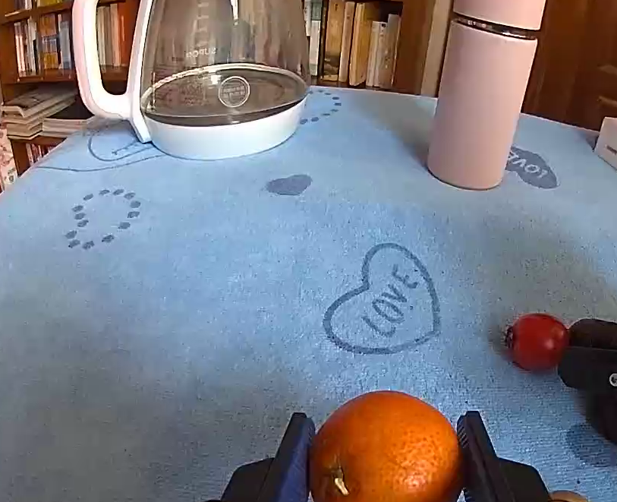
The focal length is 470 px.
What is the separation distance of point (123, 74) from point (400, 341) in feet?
4.623

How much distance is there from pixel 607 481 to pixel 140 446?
0.647ft

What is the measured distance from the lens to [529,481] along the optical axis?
7.5cm

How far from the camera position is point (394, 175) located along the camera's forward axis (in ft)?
1.156

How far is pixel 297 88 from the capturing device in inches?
15.07

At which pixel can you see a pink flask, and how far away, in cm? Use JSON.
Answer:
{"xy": [489, 82], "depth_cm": 30.0}

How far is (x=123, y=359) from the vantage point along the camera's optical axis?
202 millimetres

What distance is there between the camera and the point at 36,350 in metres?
0.201

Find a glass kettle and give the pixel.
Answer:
(216, 48)

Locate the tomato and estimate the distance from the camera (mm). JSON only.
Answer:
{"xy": [536, 342], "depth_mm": 196}

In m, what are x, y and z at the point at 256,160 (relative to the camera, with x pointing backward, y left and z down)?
(-0.361, 0.042, -0.071)

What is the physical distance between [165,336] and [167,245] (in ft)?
0.234

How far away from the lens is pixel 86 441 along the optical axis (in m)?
0.167

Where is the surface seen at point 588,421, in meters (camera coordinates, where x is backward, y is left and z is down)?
(-0.177, -0.128, 0.078)

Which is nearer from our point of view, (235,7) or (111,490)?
(111,490)

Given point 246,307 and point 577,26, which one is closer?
point 246,307

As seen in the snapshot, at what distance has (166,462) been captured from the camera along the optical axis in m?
0.164

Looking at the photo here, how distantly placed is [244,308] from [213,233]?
67 mm

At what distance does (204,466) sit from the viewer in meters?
0.164

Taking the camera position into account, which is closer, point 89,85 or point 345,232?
point 345,232
